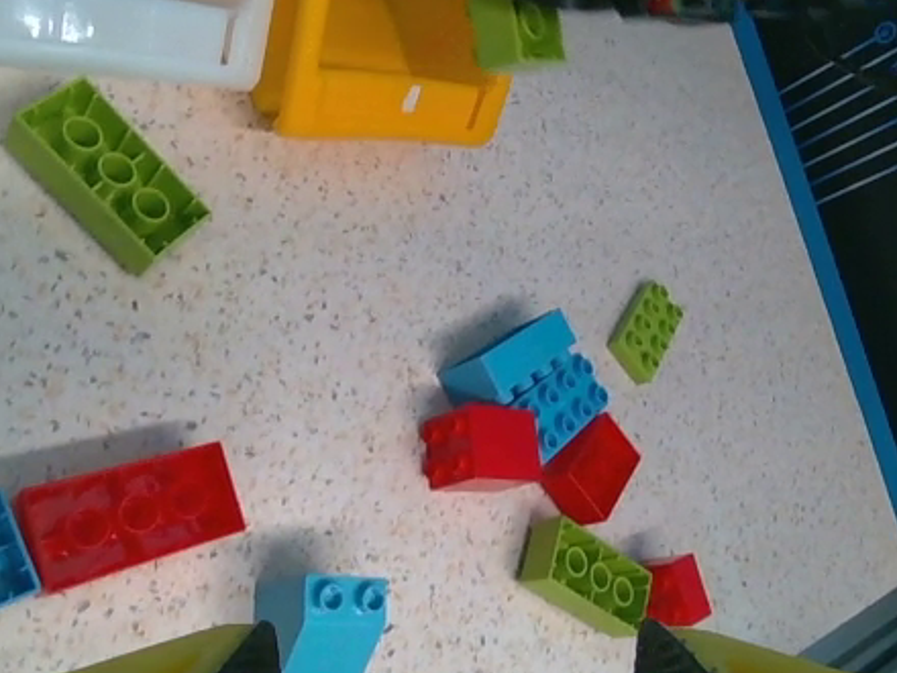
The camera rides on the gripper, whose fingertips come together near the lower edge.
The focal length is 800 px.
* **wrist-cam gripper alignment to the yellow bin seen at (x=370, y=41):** 48 mm left / 42 mm up
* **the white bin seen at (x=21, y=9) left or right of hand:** left
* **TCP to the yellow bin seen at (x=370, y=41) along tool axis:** 364 mm
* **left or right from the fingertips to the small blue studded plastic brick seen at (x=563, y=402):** right
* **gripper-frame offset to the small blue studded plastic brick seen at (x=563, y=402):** 49 mm right / 114 mm down / 271 mm forward
